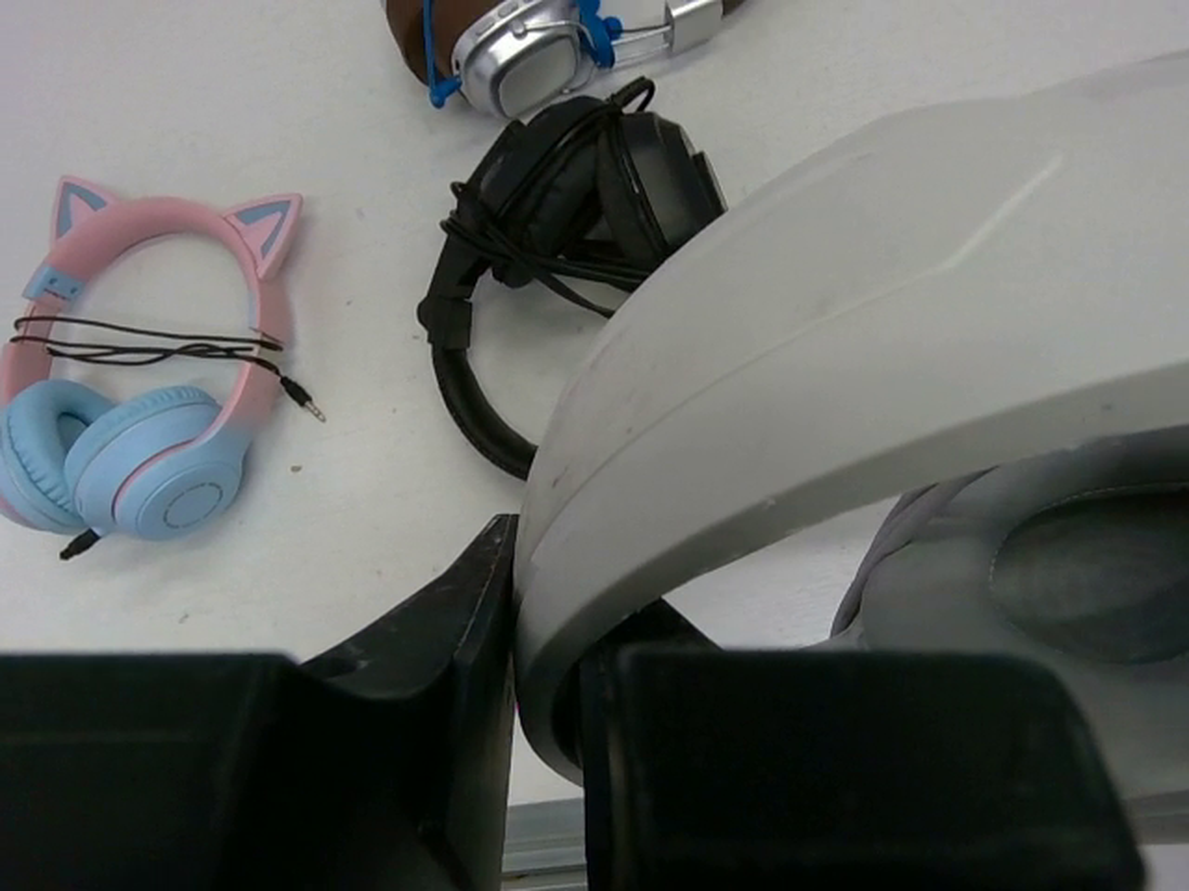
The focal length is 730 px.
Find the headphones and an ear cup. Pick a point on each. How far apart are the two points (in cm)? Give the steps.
Headphones: pixel (151, 464), depth ≈ 36.4 cm
Ear cup: pixel (47, 416), depth ≈ 38.7 cm
Offset across the image ≈ 7.5 cm
Depth offset = 38.7 − 36.4 = 2.3 cm
Distance = √(offset across the image² + depth offset²) = √(7.5² + 2.3²) = 7.8 cm
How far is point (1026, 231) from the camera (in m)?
0.060
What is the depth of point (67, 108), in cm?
46.8
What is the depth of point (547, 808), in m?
0.393
